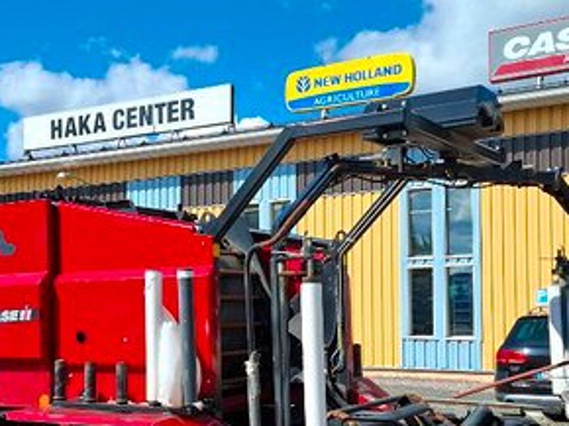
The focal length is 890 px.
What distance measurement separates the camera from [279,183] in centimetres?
1773

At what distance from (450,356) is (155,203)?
7164 millimetres

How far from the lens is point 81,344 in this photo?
17.1 ft

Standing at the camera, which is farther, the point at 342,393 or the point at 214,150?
the point at 214,150

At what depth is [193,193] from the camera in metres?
18.7

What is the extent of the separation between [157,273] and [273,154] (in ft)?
3.01

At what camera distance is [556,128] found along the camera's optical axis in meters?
15.5

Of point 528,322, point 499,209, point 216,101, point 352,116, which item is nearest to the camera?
point 352,116

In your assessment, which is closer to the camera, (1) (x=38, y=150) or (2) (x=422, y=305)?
(2) (x=422, y=305)

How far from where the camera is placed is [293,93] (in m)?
20.5

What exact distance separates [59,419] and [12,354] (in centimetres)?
67

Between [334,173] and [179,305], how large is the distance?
1.13 metres

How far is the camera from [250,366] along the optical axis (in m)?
4.87

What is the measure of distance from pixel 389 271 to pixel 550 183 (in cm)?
1132

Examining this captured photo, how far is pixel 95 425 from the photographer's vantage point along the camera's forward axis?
475cm

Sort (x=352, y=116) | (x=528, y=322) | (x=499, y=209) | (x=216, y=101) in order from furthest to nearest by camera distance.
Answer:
(x=216, y=101) → (x=499, y=209) → (x=528, y=322) → (x=352, y=116)

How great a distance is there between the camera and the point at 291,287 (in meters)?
5.52

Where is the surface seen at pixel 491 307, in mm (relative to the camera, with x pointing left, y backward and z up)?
(-3634, -15791, -1672)

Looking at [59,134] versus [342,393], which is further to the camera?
[59,134]

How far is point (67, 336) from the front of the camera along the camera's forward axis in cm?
526

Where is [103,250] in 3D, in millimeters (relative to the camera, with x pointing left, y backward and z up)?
(1077, -5205, -221)

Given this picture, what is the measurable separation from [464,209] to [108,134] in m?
9.40

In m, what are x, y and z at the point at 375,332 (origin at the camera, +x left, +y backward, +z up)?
(-1.75, -17.10, -2.31)
